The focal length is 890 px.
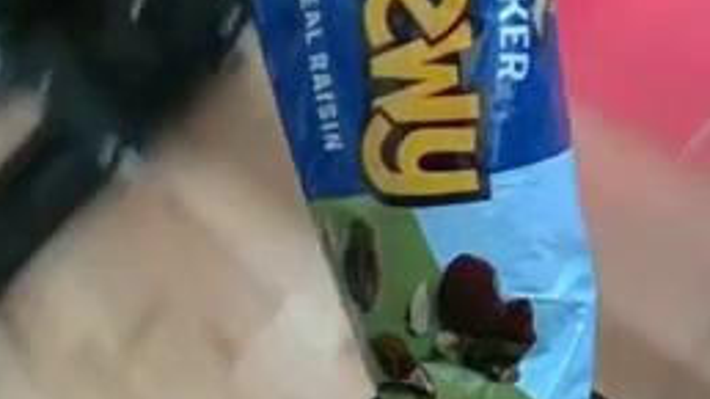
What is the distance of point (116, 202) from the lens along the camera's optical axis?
0.551m

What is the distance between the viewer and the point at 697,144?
38.3 cm

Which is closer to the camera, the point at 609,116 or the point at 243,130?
the point at 609,116

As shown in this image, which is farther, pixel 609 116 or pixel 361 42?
pixel 609 116

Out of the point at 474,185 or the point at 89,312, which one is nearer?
the point at 474,185

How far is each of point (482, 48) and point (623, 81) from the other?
1.186ft

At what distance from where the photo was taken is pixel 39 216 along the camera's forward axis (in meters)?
0.559

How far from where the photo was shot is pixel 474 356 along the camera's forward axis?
0.278 ft

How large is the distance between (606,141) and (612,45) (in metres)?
0.057

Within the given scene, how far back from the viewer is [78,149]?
563 millimetres

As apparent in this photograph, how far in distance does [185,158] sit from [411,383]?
18.55 inches

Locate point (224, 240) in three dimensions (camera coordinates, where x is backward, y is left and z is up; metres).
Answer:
(-0.489, 0.070, -0.023)

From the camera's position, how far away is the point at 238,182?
50.8cm

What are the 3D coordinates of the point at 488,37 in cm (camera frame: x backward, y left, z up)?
(-8.1, -1.2, 1.4)

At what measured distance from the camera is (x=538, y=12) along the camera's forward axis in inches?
3.22

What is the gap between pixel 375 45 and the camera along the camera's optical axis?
0.273ft

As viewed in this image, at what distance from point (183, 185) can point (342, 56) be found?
0.458m
